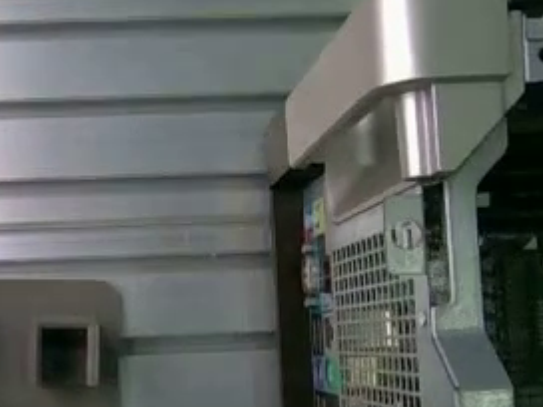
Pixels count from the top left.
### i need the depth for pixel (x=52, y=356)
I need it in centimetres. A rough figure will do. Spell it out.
thirty-five centimetres

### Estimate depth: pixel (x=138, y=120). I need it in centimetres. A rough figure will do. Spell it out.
forty centimetres

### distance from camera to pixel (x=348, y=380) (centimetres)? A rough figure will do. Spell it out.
thirty-three centimetres

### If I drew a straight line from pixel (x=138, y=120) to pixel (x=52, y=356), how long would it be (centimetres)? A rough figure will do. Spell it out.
twelve centimetres

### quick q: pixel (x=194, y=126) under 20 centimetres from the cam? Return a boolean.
false

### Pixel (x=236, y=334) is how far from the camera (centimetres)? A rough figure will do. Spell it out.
thirty-nine centimetres

